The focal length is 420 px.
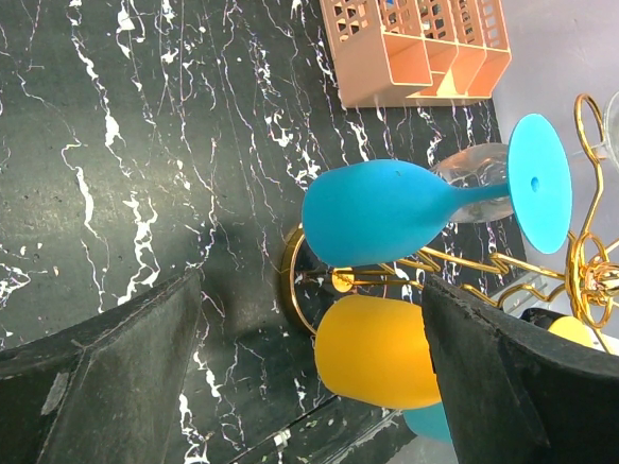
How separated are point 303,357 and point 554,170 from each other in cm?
34.0

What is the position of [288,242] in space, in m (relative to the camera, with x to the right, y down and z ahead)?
(-0.024, 0.012, 0.484)

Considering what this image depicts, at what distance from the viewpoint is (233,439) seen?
0.422 metres

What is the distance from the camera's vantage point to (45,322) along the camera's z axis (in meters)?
0.334

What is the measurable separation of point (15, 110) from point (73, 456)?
354 mm

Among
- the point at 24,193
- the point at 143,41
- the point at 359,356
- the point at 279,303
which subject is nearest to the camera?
the point at 359,356

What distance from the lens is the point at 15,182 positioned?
330 mm

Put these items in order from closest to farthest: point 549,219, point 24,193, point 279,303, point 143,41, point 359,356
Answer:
point 549,219
point 359,356
point 24,193
point 143,41
point 279,303

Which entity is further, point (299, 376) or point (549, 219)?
point (299, 376)

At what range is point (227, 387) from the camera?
1.390 ft

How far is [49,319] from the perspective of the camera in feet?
1.101

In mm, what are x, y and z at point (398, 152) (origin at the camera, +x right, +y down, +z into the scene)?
(133, -119, 619)

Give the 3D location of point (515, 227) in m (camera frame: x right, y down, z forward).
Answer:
(0.409, -0.008, 0.817)

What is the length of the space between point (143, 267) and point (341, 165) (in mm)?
280

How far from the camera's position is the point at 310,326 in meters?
0.472

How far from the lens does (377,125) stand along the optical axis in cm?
59.6

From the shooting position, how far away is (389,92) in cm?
52.9

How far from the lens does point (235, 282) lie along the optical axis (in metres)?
0.439

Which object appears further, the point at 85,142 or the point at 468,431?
the point at 85,142

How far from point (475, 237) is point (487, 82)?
10.49 inches

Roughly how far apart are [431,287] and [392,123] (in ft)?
1.703

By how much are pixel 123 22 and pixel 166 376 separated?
0.389 meters

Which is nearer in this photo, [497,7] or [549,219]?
[549,219]
